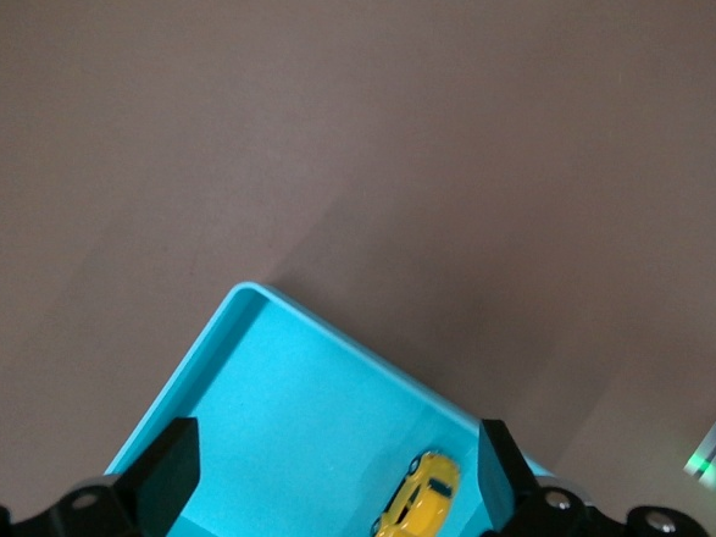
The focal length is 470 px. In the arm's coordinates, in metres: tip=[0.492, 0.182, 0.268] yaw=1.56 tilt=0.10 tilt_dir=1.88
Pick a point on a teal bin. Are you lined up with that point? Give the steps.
Teal bin: at (314, 426)
Going straight down, the gripper lands at: (332, 300)
Gap right in the picture ≈ -0.021 m
Gap up in the picture ≈ -0.117 m
Picture right, in the arm's axes = (cos(yaw), sin(yaw)) = (cos(1.56), sin(1.56)) = (0.011, 1.000)
Picture up, in the arm's axes = (-sin(yaw), cos(yaw)) = (-1.000, 0.011)
Move = gap right × picture right + gap up × picture up = -0.021 × (0.011, 1.000) + (-0.117) × (-1.000, 0.011) = (0.117, -0.022) m
New position = tip + move = (0.492, 0.182) + (0.117, -0.022) = (0.609, 0.160) m
Length of the move = √(0.117² + (-0.022)²) = 0.119 m
Lined up (within 0.02 m)? 0.119 ≥ 0.02, so no
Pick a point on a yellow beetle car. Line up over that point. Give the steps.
Yellow beetle car: at (417, 509)
Going straight down, the gripper lands at: (332, 300)
Gap right in the picture ≈ 0.069 m
Gap up in the picture ≈ -0.179 m
Picture right, in the arm's axes = (cos(yaw), sin(yaw)) = (cos(1.56), sin(1.56)) = (0.011, 1.000)
Picture up, in the arm's axes = (-sin(yaw), cos(yaw)) = (-1.000, 0.011)
Move = gap right × picture right + gap up × picture up = 0.069 × (0.011, 1.000) + (-0.179) × (-1.000, 0.011) = (0.180, 0.067) m
New position = tip + move = (0.492, 0.182) + (0.180, 0.067) = (0.672, 0.249) m
Length of the move = √(0.180² + 0.067²) = 0.192 m
Lined up to begin with (within 0.02 m)? 0.192 ≥ 0.02, so no
